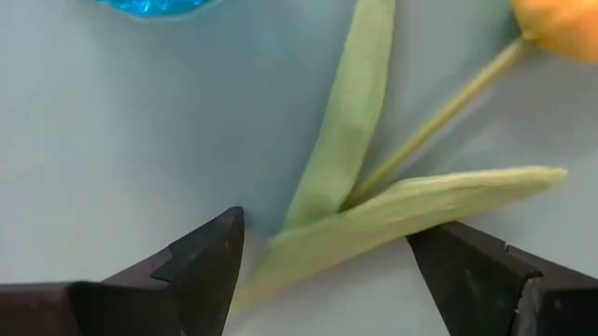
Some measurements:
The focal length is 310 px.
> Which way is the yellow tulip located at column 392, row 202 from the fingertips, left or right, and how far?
1.5 centimetres right
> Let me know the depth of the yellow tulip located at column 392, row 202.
9.0 centimetres
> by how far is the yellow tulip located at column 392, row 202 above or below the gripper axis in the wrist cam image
1.5 centimetres up
